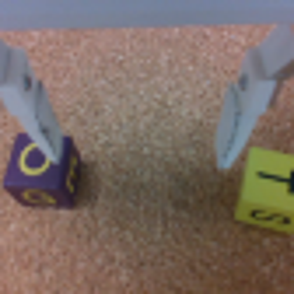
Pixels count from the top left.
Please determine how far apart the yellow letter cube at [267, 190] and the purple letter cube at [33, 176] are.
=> 13.3 centimetres.
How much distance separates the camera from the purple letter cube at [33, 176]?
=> 21.5 centimetres.
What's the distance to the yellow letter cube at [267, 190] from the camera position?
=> 20.2 centimetres.
